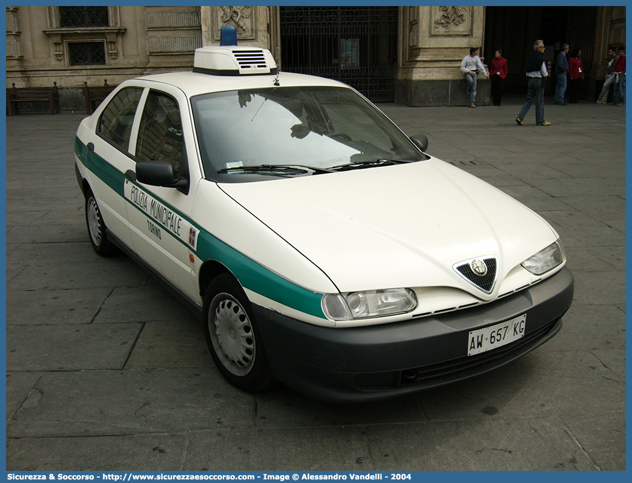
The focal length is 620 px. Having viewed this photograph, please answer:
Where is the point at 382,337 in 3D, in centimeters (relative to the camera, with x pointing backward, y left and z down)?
(-265, -28, 41)

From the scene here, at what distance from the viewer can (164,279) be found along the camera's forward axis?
400cm

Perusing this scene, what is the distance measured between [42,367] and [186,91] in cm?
189

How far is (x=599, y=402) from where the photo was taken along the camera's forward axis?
3.13 meters

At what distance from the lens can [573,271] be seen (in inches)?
195

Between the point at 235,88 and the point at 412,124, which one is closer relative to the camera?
the point at 235,88

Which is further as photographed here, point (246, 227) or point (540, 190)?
point (540, 190)

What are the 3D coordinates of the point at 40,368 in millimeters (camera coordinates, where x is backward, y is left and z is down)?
(-3549, 1569, 727)

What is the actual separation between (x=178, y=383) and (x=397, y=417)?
1.19 m

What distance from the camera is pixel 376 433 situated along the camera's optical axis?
294cm

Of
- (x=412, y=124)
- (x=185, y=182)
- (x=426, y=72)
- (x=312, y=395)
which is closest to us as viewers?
(x=312, y=395)

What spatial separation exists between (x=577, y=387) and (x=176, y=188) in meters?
2.47

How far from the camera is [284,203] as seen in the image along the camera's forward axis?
3.21 m

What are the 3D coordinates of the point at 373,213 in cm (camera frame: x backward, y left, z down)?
(-316, -29, -14)

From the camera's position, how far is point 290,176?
11.8ft

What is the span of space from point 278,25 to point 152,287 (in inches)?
623

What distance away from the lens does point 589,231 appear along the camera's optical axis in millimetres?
6008

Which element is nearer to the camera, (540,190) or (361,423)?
(361,423)

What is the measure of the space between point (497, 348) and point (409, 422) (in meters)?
0.55

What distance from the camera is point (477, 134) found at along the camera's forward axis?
12711 mm

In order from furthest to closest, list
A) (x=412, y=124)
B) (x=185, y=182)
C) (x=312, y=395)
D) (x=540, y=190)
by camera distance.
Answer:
(x=412, y=124), (x=540, y=190), (x=185, y=182), (x=312, y=395)

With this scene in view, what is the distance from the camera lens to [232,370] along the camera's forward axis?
10.8 feet

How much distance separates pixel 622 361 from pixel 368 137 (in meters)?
2.07
